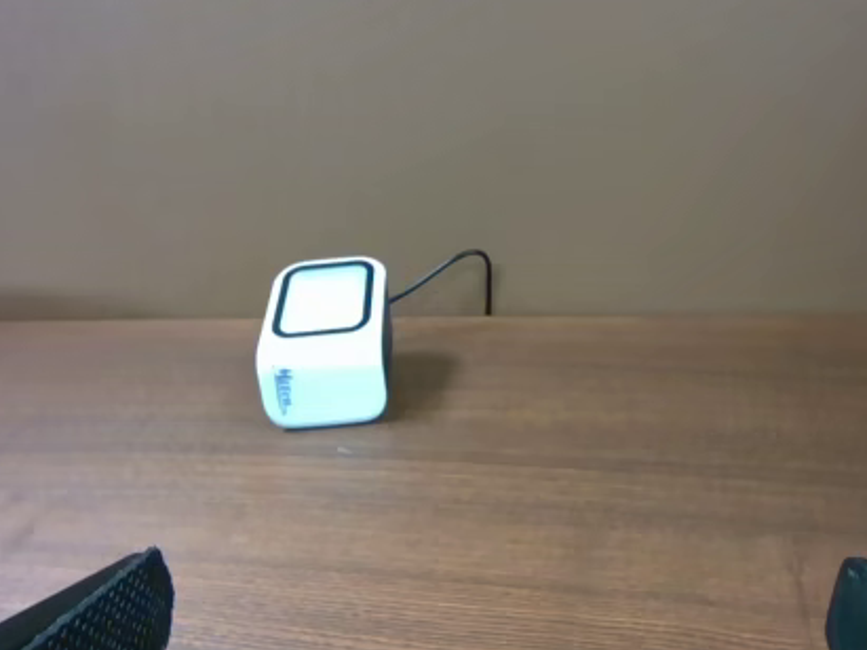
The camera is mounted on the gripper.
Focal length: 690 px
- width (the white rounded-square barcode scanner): 9 cm
